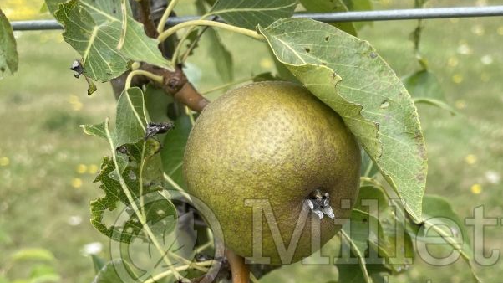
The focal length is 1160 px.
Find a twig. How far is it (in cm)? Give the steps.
Pixel: (175, 85)
Edge pixels: (141, 64), (205, 106)
Apparent size = √((205 - 141)² + (106 - 64)²) = 77 px
Physical size ≈ 2.7 cm
Depth = focal length · physical size / apparent size = 1160 · 2.7 / 77 = 40.7 cm
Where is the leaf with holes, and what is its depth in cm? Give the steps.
Pixel: (358, 99)
Edge pixels: (293, 18), (424, 189)
Apparent size = √((424 - 293)² + (189 - 18)²) = 215 px
Physical size ≈ 6.8 cm
Depth = focal length · physical size / apparent size = 1160 · 6.8 / 215 = 36.7 cm
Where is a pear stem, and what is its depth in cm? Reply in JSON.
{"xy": [239, 279], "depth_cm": 39.7}
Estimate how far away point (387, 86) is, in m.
0.369
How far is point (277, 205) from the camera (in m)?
0.373
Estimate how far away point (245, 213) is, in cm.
37.3
